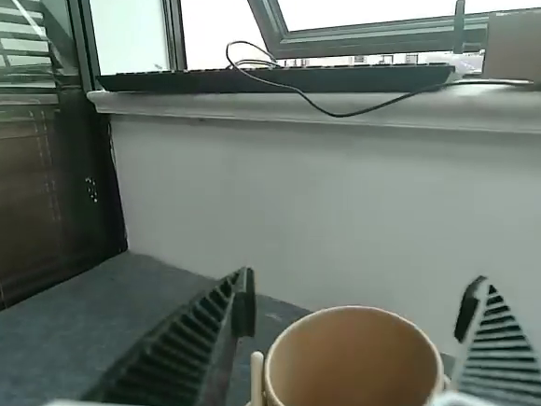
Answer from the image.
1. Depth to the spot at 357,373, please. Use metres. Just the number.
0.215
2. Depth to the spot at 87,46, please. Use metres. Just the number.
0.608
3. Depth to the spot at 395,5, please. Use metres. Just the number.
0.639
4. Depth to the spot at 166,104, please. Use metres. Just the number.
0.550
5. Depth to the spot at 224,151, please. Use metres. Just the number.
0.547
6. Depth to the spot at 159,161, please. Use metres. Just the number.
0.636
